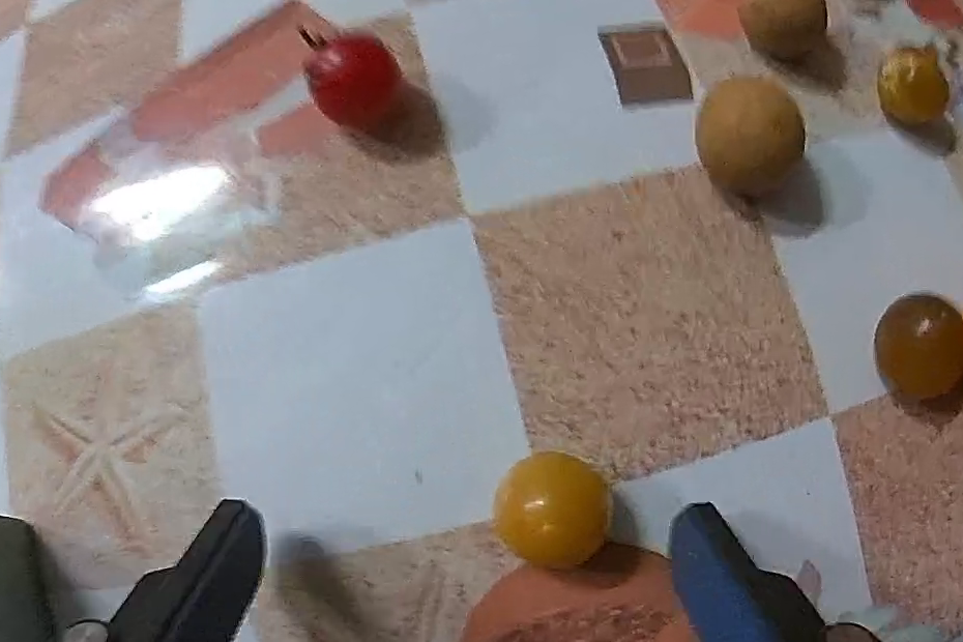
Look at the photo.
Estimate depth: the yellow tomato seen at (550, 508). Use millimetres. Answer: 107
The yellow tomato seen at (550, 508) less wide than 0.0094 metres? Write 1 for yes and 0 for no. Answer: 0
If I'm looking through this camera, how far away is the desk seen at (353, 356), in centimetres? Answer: 13
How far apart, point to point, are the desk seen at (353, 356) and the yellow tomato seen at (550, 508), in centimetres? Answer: 5
